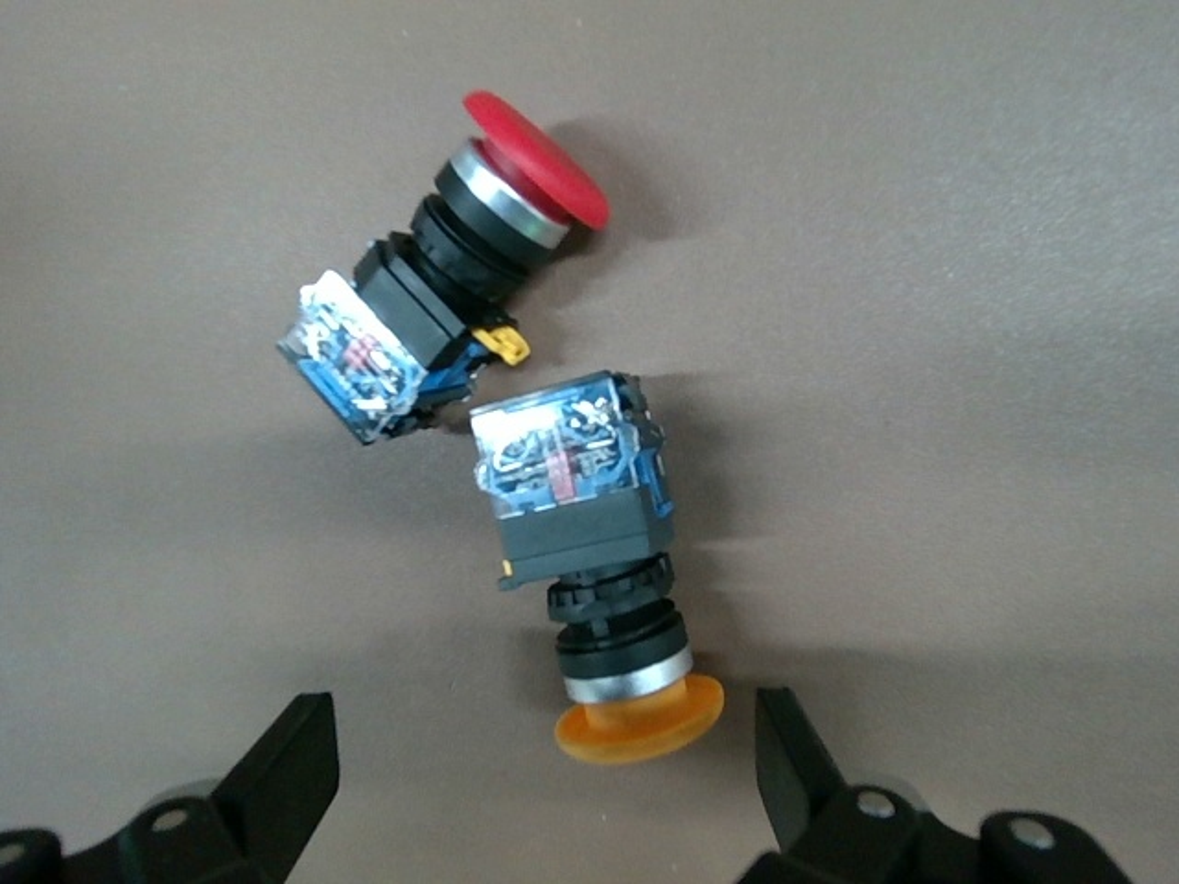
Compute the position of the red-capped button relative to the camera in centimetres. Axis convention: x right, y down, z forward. (-1.1, -5.4, 13.8)
